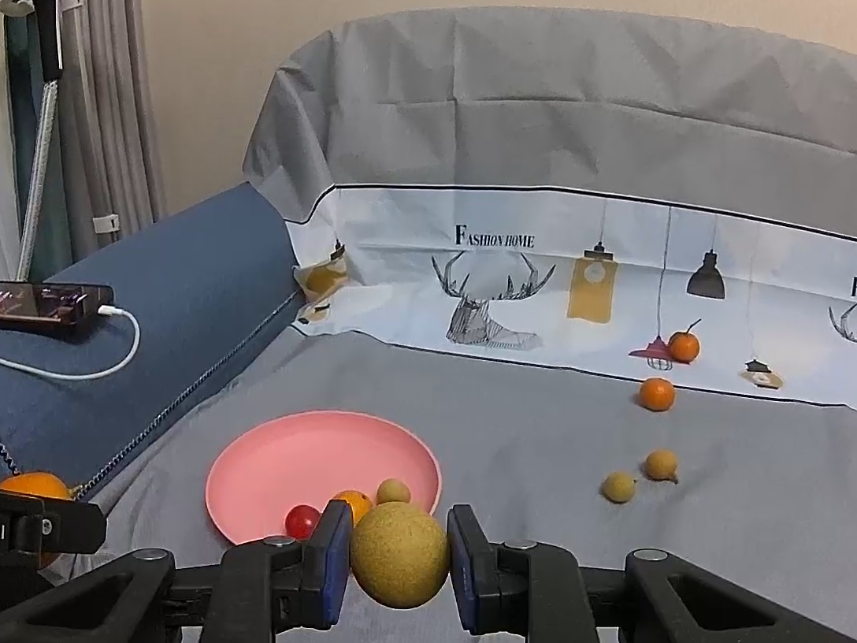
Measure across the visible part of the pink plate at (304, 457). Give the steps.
True size: about 19.9 cm
Opposite edges: (205, 489), (431, 452)
Apparent size = sqrt((431 - 205)^2 + (489 - 452)^2) = 229 px
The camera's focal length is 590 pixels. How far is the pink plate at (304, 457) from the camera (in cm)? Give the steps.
Distance = focal length * true size / apparent size = 590 * 19.9 / 229 = 51.3 cm
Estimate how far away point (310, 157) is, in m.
0.802
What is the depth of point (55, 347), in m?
0.439
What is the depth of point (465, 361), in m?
0.708
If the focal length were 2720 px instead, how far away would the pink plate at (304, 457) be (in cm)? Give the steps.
Distance = focal length * true size / apparent size = 2720 * 19.9 / 229 = 236.4 cm
